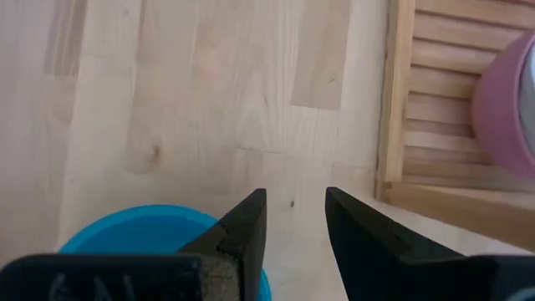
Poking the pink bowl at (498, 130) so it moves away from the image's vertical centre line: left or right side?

left

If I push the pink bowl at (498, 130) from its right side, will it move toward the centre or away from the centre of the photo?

toward the centre

